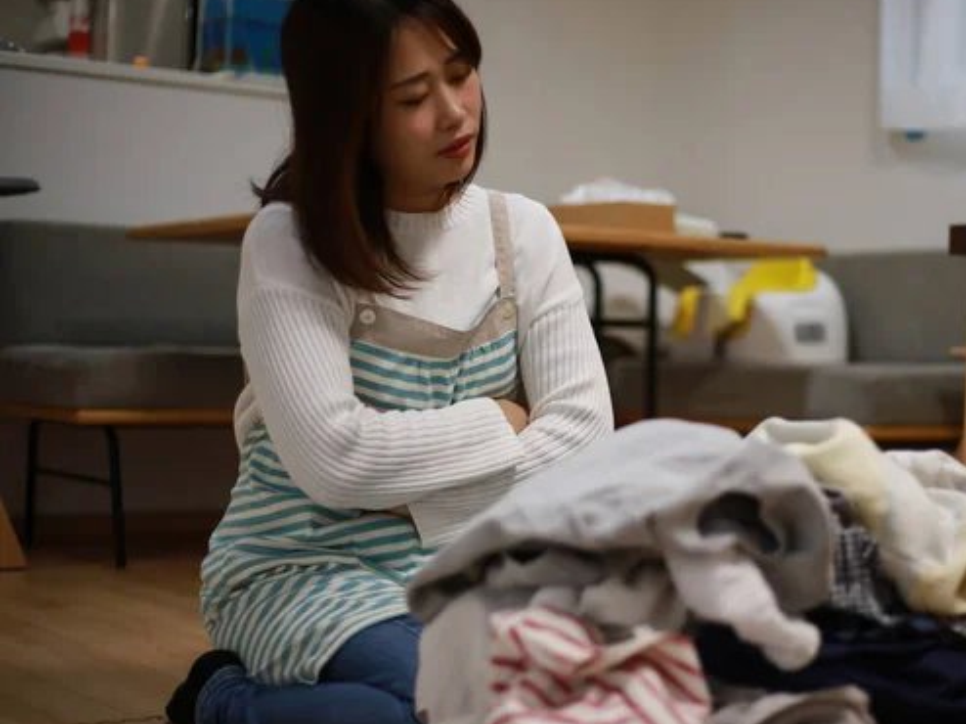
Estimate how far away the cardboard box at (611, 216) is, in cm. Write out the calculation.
Edges: (550, 211), (674, 218)
True span ~ 25.9 cm
Apparent span = sqrt((674 - 550)**2 + (218 - 211)**2) = 124 px
Focal length ~ 1480 px
Distance = focal length * true span / apparent span = 1480 * 25.9 / 124 = 309.1 cm
